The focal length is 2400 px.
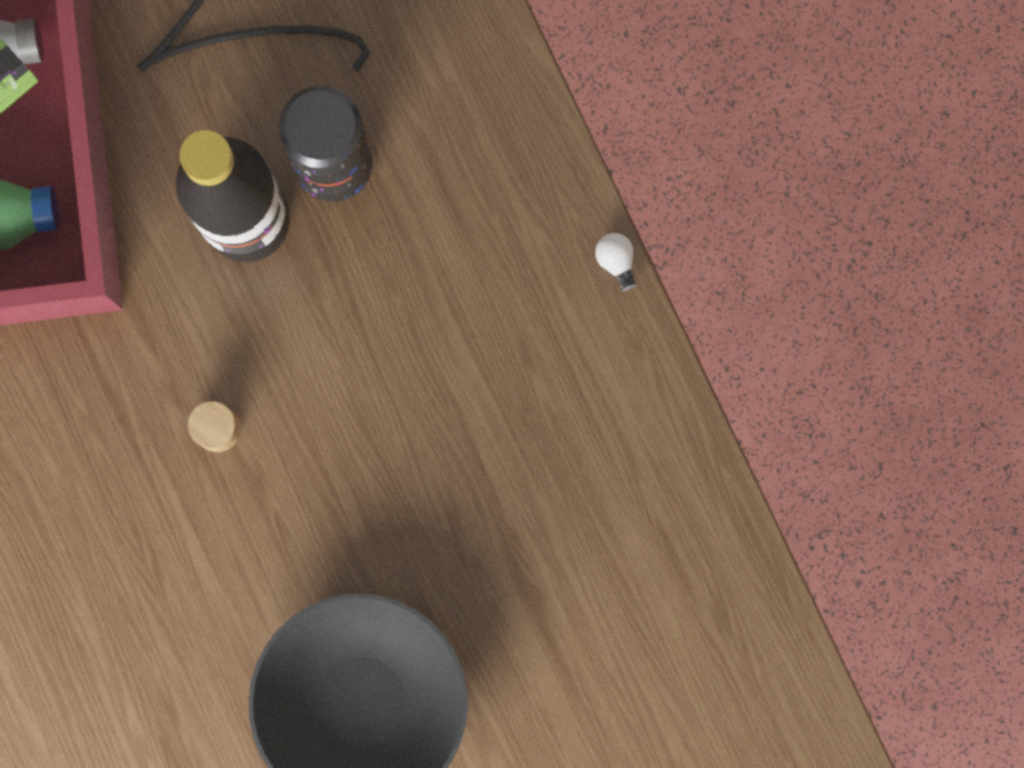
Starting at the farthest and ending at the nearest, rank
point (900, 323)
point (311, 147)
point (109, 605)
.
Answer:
point (900, 323), point (109, 605), point (311, 147)

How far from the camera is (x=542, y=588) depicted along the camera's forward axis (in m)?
1.628

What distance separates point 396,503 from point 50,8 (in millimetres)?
419

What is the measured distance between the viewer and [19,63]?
1.566 m

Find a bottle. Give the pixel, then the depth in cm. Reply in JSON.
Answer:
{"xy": [231, 196], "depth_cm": 147.8}

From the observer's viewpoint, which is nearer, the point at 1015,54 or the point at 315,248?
the point at 315,248

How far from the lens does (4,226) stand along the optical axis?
1.604m

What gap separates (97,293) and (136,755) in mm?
314

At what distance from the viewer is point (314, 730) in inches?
63.52

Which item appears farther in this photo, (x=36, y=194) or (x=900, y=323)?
(x=900, y=323)

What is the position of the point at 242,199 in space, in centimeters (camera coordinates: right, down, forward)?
(-16.7, -11.5, 148.8)

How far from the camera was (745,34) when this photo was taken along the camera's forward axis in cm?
232.7

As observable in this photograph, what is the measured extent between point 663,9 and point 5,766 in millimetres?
1065

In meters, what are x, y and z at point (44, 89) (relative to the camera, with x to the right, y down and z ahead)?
(-0.323, -0.203, 1.657)

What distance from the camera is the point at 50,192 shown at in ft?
5.299

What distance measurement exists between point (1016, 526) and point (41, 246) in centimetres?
105.0

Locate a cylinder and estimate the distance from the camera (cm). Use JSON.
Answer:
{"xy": [214, 426], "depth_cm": 160.1}

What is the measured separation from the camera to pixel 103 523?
1631 millimetres

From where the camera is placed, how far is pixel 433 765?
158.3cm
